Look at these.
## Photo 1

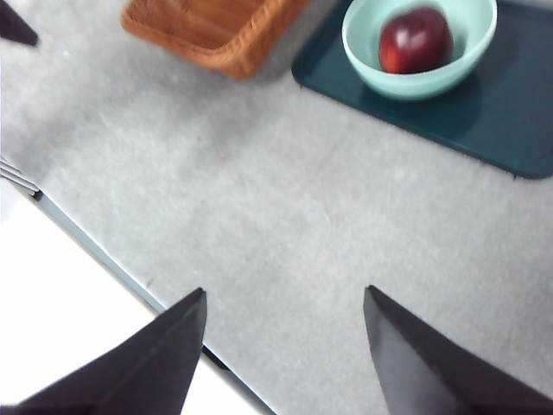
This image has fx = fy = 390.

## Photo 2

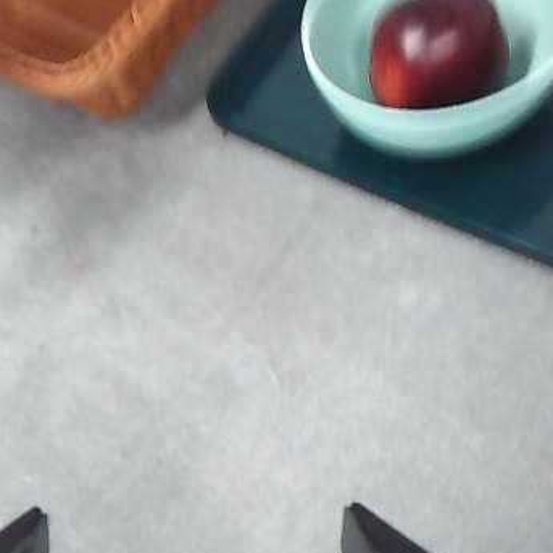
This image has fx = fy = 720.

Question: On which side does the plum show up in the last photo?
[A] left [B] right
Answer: [B]

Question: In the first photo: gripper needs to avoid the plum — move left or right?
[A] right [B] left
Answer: [B]

